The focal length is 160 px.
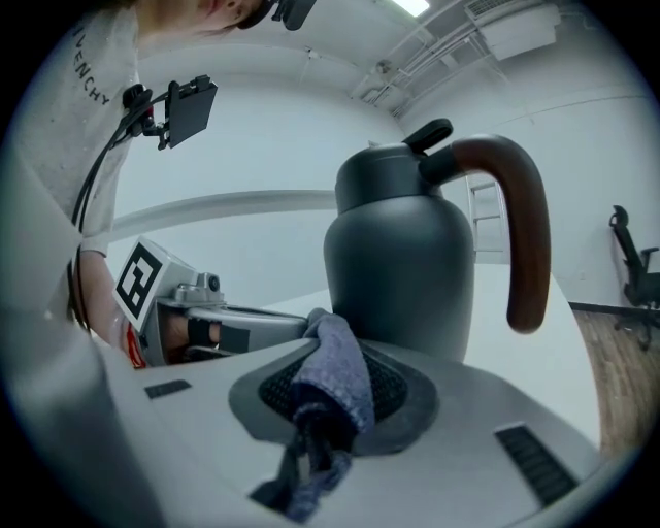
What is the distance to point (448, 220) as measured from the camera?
101mm

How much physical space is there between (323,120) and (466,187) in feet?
6.482

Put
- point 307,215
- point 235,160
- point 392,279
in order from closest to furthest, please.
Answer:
point 392,279
point 235,160
point 307,215

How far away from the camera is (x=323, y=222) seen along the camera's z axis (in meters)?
1.631

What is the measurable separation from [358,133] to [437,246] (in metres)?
2.275

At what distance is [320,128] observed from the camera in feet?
4.673

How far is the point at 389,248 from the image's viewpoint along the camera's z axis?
10.2cm

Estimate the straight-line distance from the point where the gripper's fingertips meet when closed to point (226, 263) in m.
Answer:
1.470

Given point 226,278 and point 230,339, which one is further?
point 226,278

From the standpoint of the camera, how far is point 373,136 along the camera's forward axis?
1.779 meters

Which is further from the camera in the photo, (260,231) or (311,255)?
(311,255)

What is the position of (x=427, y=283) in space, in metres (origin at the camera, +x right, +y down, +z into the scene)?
(0.059, 0.014, 0.091)

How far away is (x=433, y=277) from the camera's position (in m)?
0.090

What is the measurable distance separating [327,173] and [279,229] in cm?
75.3

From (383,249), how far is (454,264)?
50 millimetres

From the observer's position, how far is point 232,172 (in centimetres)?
108.2

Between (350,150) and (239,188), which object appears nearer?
(239,188)

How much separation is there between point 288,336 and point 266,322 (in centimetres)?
2.2

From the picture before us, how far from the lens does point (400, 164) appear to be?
0.097 meters

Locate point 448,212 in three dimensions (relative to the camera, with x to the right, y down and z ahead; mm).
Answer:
(86, -37, 101)

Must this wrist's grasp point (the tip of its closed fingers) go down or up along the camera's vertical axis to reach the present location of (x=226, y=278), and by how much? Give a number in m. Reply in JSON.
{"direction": "down", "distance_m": 0.102}

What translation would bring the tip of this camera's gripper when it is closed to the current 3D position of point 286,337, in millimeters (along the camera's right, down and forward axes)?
(-34, 10, 12)

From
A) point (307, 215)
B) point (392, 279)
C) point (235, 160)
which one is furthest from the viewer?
point (307, 215)

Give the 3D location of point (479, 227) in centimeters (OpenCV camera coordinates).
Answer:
(180.3, -42.9, 151.9)

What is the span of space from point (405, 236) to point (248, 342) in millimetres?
145

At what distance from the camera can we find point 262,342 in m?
0.110

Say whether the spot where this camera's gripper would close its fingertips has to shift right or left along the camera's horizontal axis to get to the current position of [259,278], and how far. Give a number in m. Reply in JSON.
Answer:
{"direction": "left", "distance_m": 0.698}
